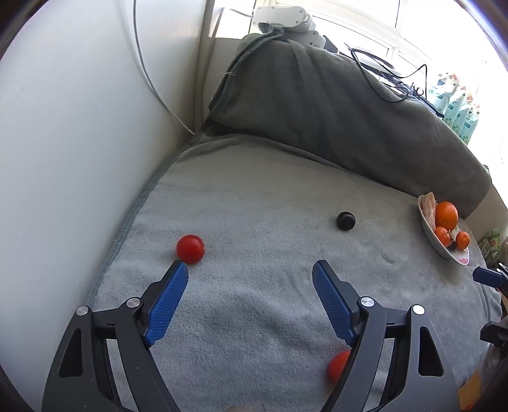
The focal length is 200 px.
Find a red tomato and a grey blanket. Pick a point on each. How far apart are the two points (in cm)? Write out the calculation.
Red tomato: at (189, 246), depth ≈ 15.5 cm
Grey blanket: at (251, 338), depth ≈ 12.3 cm
Offset in the image plane ≈ 8.2 cm
Depth offset = 15.5 − 12.3 = 3.2 cm
Total distance = √(offset in the image plane² + depth offset²) = √(8.2² + 3.2²) = 8.8 cm
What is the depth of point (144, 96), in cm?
16.1
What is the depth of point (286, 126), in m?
0.305
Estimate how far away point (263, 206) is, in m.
0.228
